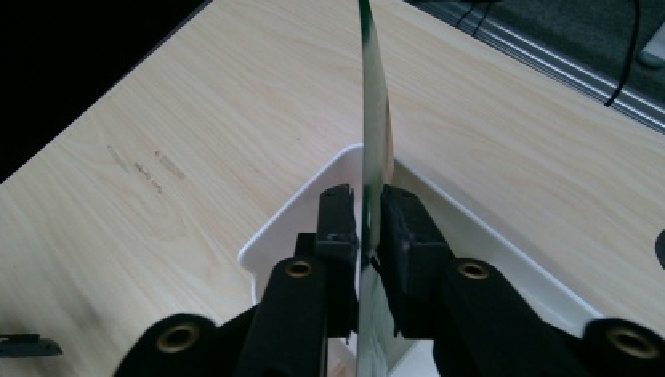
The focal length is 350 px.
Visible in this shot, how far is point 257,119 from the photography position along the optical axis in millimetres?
367

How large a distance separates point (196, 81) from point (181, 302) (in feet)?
0.79

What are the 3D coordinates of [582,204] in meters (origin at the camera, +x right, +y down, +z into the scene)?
(0.211, 0.013, 0.292)

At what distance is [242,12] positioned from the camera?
423 mm

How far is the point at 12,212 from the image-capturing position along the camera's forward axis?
1.218 ft

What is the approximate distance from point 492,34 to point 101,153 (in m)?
1.11

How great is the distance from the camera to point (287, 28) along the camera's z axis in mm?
404

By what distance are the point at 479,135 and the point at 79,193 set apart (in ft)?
1.36

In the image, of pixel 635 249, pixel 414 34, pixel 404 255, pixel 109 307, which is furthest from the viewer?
pixel 414 34

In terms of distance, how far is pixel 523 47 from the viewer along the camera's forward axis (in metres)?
1.04

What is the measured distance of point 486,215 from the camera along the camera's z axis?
0.987 ft

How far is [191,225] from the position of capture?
335 mm

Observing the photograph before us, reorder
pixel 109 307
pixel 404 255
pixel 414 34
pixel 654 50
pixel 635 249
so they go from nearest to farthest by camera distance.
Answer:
1. pixel 404 255
2. pixel 635 249
3. pixel 109 307
4. pixel 414 34
5. pixel 654 50

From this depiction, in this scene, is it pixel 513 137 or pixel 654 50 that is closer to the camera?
pixel 513 137

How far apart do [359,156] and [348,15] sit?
0.23 meters

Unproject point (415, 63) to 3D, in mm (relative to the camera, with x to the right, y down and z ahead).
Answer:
(87, -130, 363)

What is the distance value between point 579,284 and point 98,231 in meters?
0.44

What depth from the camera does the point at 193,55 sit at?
411 millimetres

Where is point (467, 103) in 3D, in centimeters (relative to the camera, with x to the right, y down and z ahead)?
(13.1, -8.3, 33.9)

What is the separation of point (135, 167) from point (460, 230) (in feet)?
1.08

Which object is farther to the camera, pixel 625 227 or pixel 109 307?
pixel 109 307

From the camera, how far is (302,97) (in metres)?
0.37

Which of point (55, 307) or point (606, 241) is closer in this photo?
point (606, 241)
